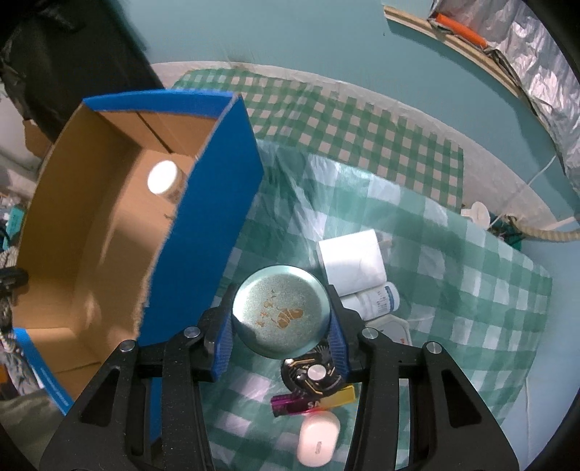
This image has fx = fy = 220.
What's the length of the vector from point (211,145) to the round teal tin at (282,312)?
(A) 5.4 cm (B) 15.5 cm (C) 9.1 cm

C

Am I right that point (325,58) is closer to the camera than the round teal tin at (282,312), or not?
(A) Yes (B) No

B

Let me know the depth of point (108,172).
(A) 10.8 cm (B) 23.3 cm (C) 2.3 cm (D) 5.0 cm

B

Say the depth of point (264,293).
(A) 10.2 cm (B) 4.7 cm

A

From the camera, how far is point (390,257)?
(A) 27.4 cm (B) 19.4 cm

B

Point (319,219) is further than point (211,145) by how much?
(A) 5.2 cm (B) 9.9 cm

B

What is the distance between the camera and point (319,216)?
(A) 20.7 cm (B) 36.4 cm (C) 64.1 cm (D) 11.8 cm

A

